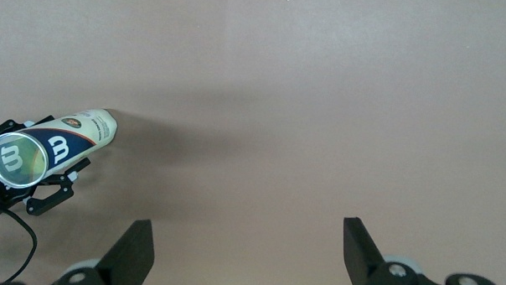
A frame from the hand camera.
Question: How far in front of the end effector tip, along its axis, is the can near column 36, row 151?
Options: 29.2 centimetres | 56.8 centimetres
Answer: 29.2 centimetres

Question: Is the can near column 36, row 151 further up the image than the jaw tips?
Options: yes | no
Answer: yes

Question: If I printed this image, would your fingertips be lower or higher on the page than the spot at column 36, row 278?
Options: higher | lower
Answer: higher

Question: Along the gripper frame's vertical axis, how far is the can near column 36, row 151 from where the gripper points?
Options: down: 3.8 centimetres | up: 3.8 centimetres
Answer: down: 3.8 centimetres

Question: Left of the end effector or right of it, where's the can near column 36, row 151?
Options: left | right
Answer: left

